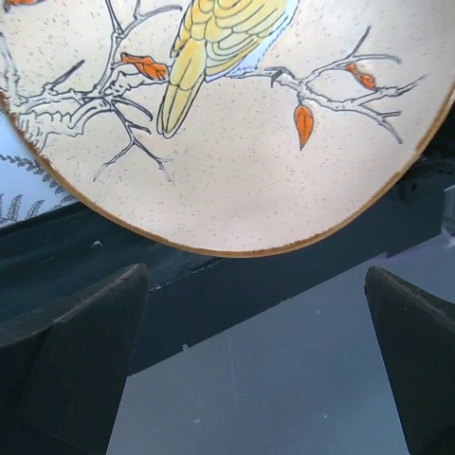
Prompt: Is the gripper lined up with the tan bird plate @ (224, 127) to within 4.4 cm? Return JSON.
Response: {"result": true}

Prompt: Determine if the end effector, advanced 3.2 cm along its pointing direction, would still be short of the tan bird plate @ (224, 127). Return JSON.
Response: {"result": true}

